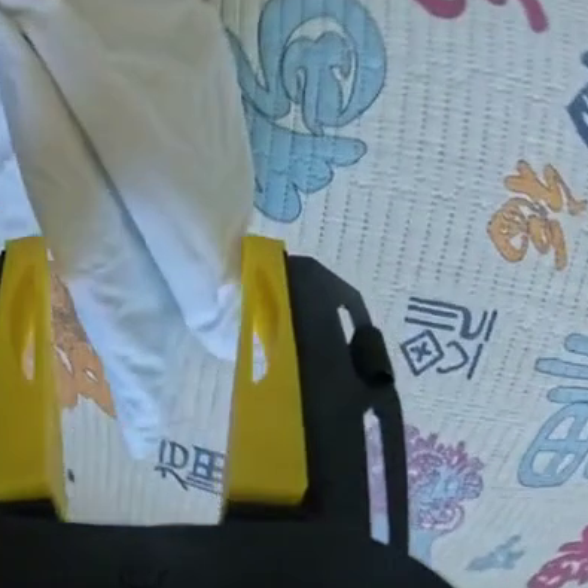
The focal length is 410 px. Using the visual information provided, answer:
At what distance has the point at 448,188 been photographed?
0.198 meters

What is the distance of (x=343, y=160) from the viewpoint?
198 millimetres

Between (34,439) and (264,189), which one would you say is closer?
(34,439)

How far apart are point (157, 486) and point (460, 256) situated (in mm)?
253

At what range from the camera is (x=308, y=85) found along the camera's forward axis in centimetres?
18.8

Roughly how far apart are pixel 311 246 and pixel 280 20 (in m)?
0.113

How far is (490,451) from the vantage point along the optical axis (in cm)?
24.1

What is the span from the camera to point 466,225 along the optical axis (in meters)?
0.203

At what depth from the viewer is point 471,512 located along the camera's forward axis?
258 mm

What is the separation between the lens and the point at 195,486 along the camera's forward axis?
0.915ft

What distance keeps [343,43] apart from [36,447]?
20.1 centimetres

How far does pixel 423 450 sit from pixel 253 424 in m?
0.204

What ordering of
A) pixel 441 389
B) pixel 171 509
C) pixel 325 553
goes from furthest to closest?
pixel 171 509
pixel 441 389
pixel 325 553

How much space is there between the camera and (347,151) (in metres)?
0.197

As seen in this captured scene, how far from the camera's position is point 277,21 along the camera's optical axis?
0.587 ft

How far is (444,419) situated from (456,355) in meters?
0.040

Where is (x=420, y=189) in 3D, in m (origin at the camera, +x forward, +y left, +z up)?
(0.200, -0.063, 0.048)

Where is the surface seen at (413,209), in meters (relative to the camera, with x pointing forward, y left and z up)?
(0.203, -0.059, 0.039)

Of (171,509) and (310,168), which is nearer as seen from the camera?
(310,168)

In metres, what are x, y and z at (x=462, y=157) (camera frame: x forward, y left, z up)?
(0.193, -0.084, 0.061)

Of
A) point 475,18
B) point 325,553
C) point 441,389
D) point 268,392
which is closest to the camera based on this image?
point 325,553

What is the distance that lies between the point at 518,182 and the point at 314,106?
10.7 centimetres
